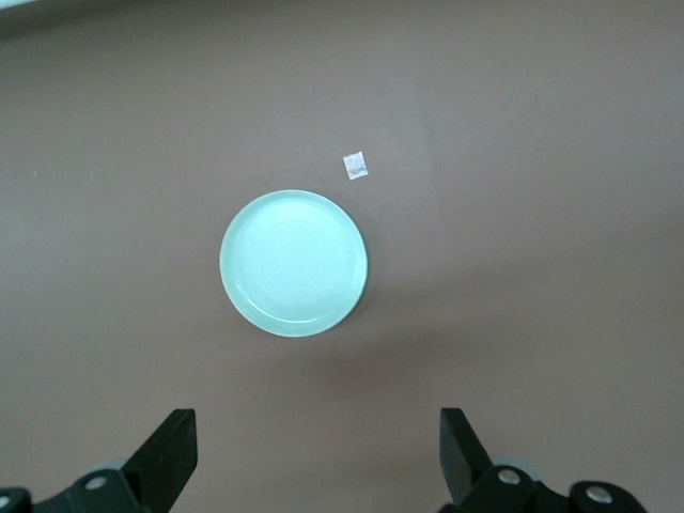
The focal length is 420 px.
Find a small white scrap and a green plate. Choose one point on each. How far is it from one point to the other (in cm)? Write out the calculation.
Small white scrap: at (355, 162), depth ≈ 51.3 cm
Green plate: at (293, 262), depth ≈ 53.1 cm
Difference in the image plane ≈ 14.6 cm
Depth difference = 53.1 - 51.3 = 1.8 cm
Total distance = √(difference in the image plane² + depth difference²) = √(14.6² + 1.8²) = 14.7 cm
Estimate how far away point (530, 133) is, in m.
0.494
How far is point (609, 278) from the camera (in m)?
0.512
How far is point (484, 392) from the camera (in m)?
0.540
